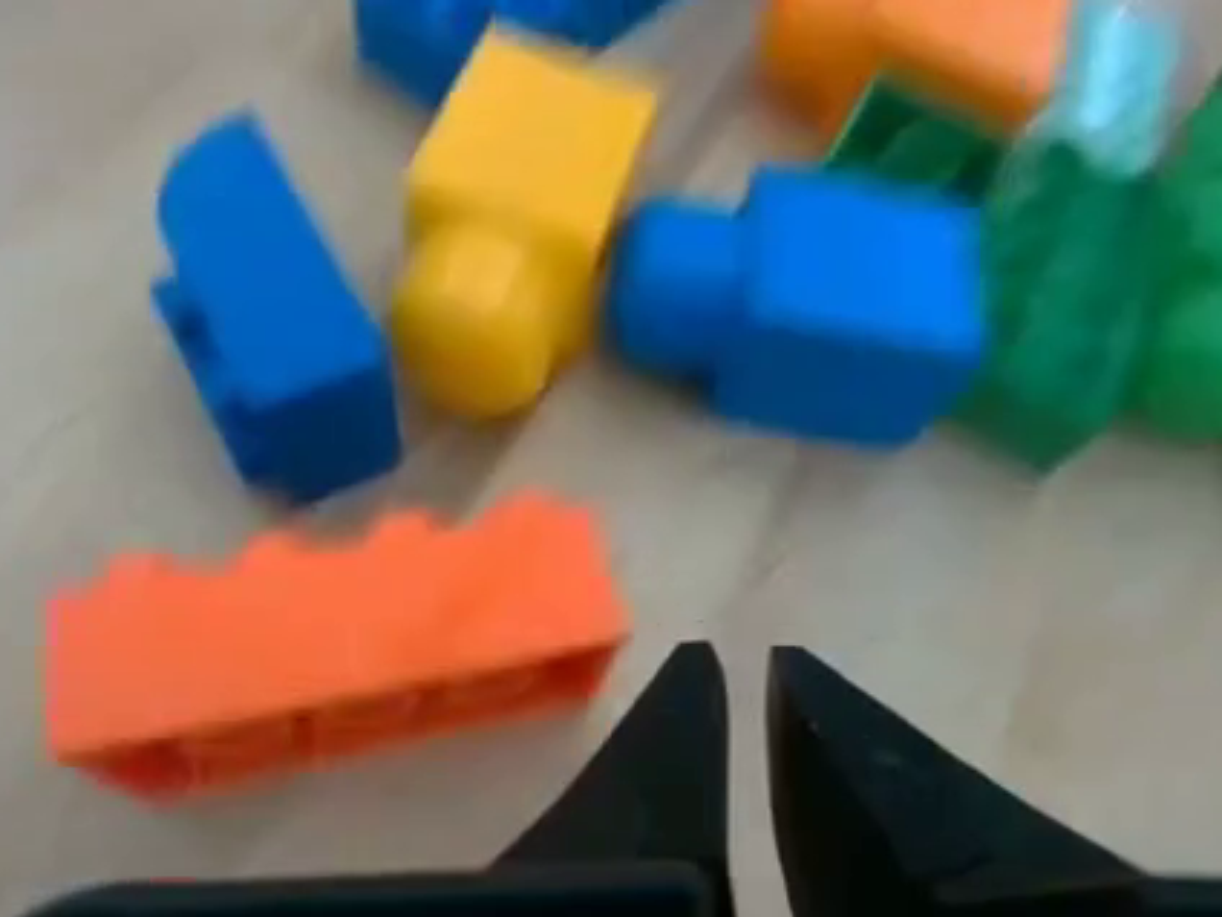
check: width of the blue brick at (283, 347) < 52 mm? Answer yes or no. yes
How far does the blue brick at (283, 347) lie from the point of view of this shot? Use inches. 4.9
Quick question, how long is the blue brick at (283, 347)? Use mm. 53
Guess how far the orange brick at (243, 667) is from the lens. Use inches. 4.1
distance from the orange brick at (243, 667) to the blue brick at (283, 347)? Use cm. 4.5
